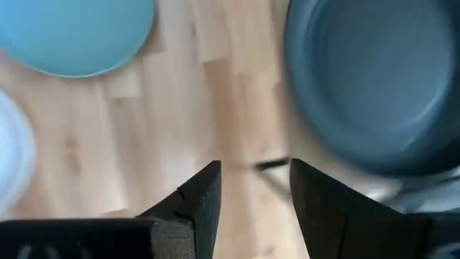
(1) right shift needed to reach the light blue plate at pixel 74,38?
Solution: No.
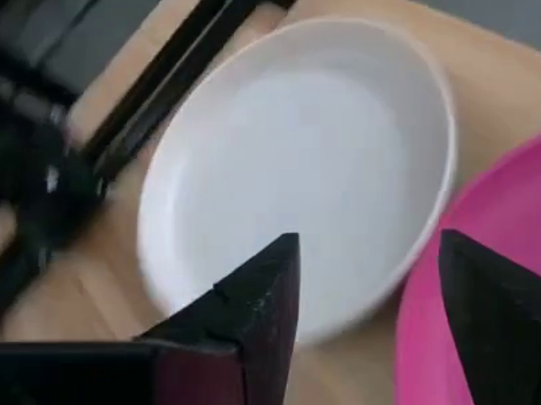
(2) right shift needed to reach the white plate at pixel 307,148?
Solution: No.
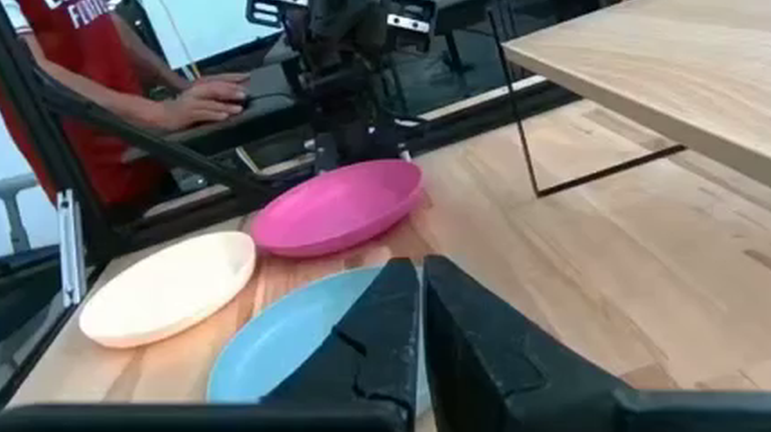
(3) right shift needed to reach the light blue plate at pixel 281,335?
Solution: No.
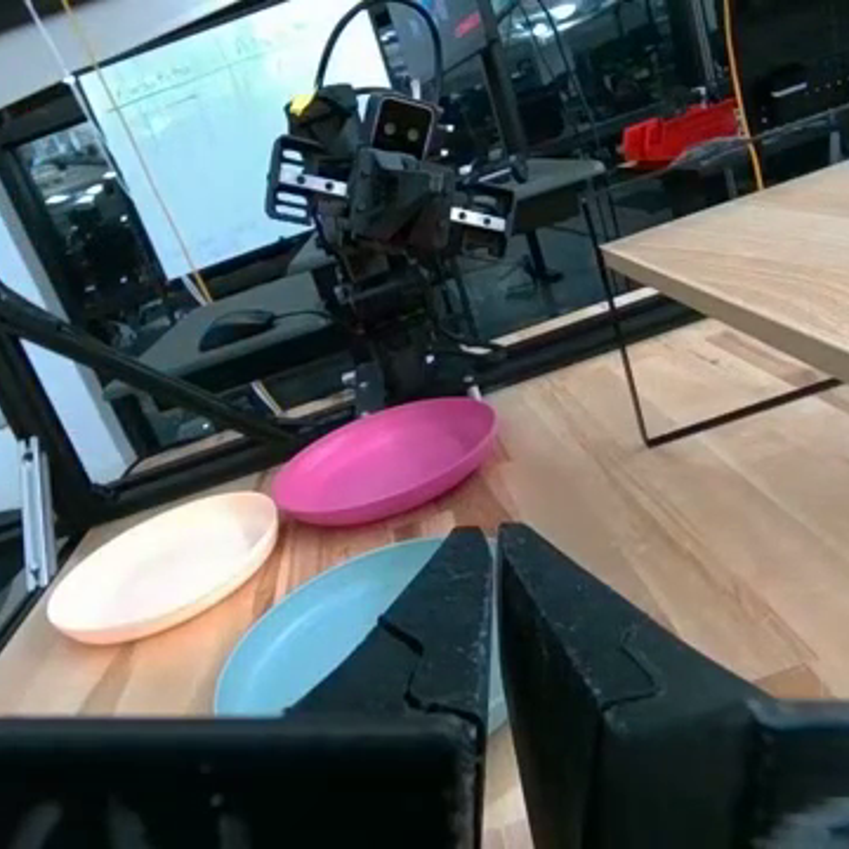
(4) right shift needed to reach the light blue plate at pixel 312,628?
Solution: No.
